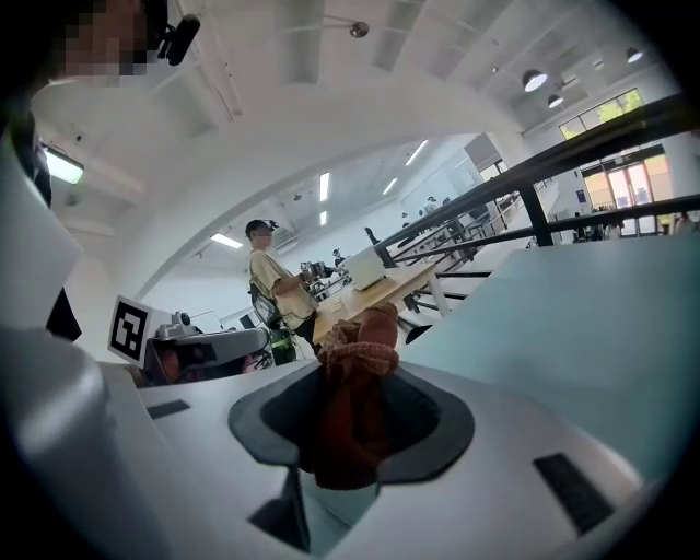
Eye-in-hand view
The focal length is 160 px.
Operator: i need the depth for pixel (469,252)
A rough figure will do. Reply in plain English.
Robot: The depth is 2.3 metres.
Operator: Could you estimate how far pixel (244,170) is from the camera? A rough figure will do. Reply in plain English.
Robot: 1.5 metres from the camera.
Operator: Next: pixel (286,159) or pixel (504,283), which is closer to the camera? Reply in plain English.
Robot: Going with pixel (504,283).
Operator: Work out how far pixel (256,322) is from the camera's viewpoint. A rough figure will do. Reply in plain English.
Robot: The camera is 4.7 metres from pixel (256,322).
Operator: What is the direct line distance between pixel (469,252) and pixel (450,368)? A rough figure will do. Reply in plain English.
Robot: Roughly 2.7 metres in a straight line.
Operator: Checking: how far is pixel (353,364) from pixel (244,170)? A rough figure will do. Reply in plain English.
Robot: Just about 2.3 metres.
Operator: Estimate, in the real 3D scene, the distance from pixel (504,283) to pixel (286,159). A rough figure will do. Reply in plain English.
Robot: Around 2.2 metres, point to point.
